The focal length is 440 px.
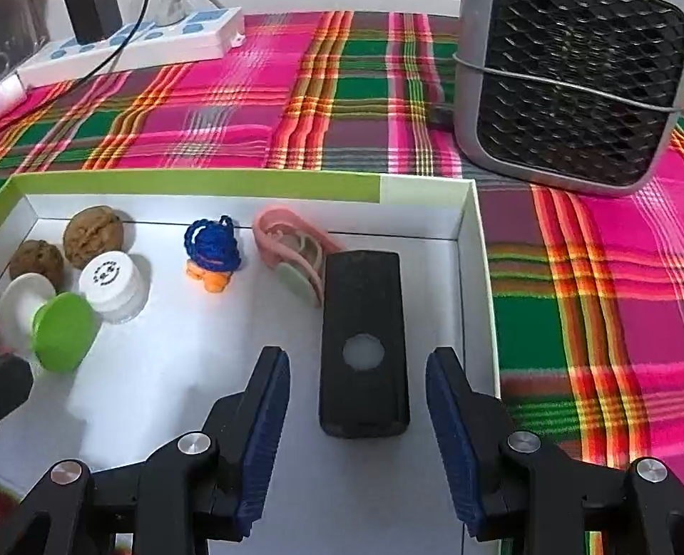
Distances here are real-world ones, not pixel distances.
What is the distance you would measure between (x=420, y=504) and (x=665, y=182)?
0.243 meters

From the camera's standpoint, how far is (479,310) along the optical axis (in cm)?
14.0

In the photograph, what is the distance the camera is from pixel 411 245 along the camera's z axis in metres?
0.189

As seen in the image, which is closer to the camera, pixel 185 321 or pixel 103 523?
pixel 103 523

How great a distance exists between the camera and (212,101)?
0.285 metres

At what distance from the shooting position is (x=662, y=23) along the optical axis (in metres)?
0.123

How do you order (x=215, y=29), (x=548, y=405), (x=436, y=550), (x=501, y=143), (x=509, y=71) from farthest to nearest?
(x=215, y=29)
(x=501, y=143)
(x=509, y=71)
(x=548, y=405)
(x=436, y=550)

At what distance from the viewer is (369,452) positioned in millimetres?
137

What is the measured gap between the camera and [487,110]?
0.608 feet

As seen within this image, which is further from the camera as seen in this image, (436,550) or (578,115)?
(578,115)

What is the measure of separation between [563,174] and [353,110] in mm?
137

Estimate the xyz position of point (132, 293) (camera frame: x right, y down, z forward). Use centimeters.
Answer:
(-8.6, 0.8, 16.6)

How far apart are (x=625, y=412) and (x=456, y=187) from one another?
0.367 ft

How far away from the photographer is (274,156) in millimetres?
237

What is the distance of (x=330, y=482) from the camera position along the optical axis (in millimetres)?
132

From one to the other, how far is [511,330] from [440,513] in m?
0.076

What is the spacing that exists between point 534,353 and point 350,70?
0.247 metres

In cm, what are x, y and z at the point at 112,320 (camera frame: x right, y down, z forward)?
(-9.8, 2.0, 16.9)

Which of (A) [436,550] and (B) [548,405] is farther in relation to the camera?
(B) [548,405]

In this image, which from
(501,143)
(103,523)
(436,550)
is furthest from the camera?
(501,143)

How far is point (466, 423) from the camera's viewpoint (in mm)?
86

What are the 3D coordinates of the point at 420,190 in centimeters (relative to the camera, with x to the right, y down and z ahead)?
(3.1, -3.4, 17.0)

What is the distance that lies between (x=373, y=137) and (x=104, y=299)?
16.6 centimetres
